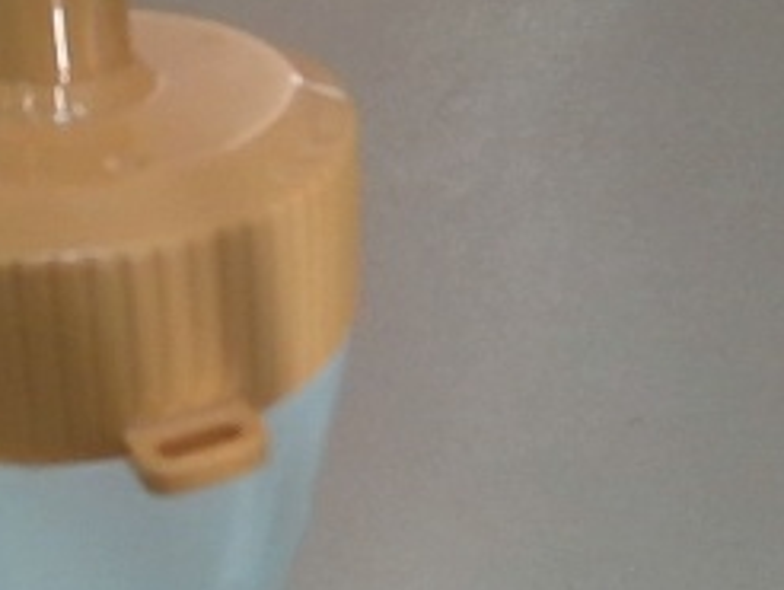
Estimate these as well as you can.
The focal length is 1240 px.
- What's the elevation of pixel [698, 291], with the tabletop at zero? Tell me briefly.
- Its height is 0.0 centimetres.
